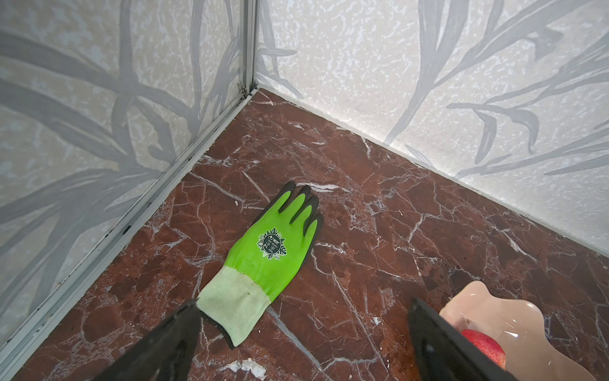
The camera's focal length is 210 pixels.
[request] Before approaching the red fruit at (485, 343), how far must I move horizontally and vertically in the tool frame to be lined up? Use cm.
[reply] Right by 25.2 cm, then down by 21.9 cm
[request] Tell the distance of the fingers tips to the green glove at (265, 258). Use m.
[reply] 0.232 m
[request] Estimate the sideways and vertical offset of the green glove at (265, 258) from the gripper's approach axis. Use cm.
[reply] Left by 5.3 cm, then down by 13.8 cm
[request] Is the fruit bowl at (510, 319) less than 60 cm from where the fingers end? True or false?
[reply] True
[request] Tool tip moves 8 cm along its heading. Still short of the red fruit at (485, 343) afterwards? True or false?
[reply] True
